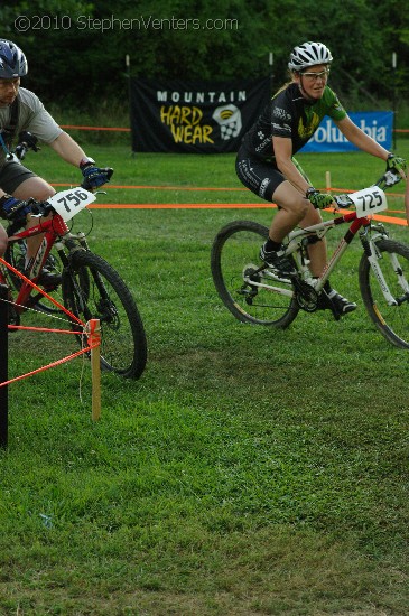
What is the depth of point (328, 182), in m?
29.55
